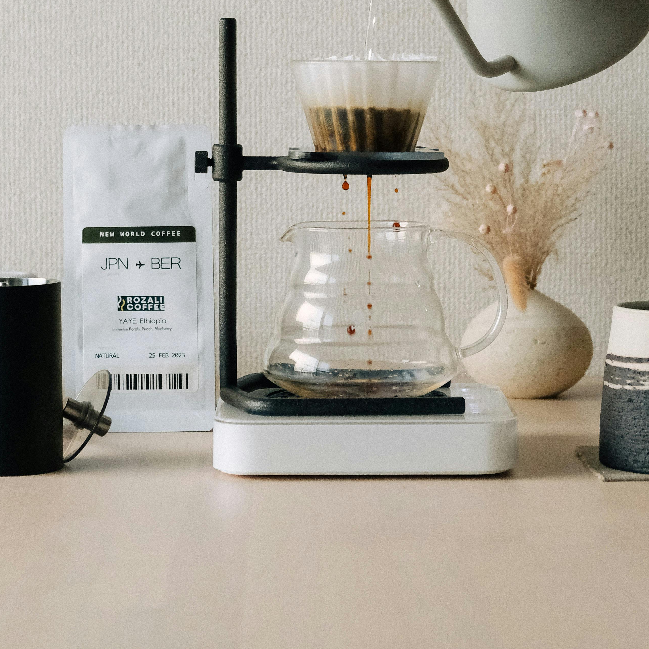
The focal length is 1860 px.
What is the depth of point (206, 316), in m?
1.05
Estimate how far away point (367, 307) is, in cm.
100.5
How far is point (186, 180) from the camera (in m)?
1.05
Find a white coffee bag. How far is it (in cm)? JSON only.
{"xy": [139, 271], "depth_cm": 104.7}
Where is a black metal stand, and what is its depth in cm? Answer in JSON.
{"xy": [227, 187], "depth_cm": 102.8}
